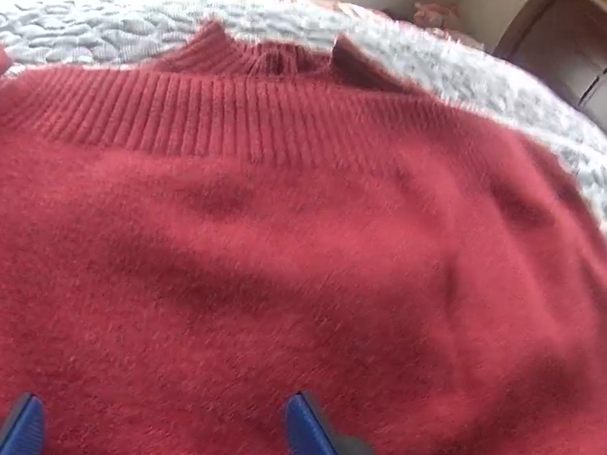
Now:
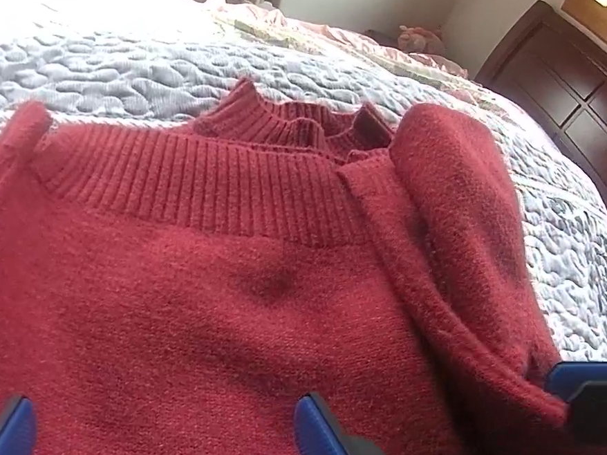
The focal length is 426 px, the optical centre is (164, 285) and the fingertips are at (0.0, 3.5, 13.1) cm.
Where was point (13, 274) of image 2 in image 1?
out of view
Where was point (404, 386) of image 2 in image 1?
[379, 310]
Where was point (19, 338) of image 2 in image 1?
out of view
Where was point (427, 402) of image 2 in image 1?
[404, 331]
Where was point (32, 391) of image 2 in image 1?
out of view
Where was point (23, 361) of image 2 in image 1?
out of view
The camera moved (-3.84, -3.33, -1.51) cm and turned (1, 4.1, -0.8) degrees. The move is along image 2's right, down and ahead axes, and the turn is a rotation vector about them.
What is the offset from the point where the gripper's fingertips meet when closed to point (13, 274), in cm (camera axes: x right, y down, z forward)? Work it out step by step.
Same point in image 1: out of view, so can't triangulate
Depth by eye ≈ 16.8 cm
Right of the camera ≈ -6.2 cm
Down from the camera ≈ -0.5 cm
Offset = (right, down, depth) - fingertips = (-6.2, -0.5, 16.8) - (0.0, 3.5, 13.1) = (-6.2, -4.0, 3.7) cm
Between the fingers? no
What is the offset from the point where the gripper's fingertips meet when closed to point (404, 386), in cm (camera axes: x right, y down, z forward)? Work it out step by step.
Same point in image 1: (379, 310)
Lens distortion: too large to triangulate
Depth by eye ≈ 16.6 cm
Right of the camera ≈ 10.8 cm
Down from the camera ≈ 4.6 cm
Offset = (right, down, depth) - fingertips = (10.8, 4.6, 16.6) - (0.0, 3.5, 13.1) = (10.8, 1.1, 3.5) cm
Between the fingers? no
